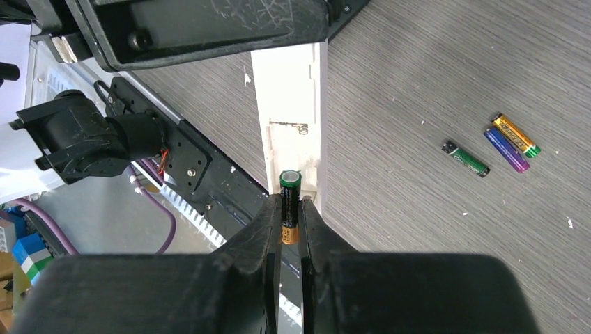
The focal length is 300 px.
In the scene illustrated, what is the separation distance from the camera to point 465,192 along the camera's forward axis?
27.8cm

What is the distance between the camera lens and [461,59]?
0.25 m

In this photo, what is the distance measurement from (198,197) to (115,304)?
0.41 m

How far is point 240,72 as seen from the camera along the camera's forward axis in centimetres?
35.1

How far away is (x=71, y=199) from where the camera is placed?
587 millimetres

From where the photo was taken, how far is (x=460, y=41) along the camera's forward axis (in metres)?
0.25

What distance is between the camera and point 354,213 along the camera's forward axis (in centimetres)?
33.3

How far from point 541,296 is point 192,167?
0.41 m

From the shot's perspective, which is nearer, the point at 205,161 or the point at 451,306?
the point at 451,306

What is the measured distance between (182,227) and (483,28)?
1.456 ft

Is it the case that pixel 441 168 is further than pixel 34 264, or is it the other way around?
pixel 34 264

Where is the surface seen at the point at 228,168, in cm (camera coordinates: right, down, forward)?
(-9.0, 0.0, 39.2)

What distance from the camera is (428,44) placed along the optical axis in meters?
0.26

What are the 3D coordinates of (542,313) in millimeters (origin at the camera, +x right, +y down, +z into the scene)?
(226, 134, 275)

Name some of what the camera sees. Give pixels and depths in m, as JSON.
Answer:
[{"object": "battery", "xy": [289, 183], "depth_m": 0.131}]

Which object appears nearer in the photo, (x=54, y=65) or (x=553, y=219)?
(x=553, y=219)

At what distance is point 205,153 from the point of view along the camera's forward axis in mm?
395

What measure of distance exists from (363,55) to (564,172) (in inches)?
7.67
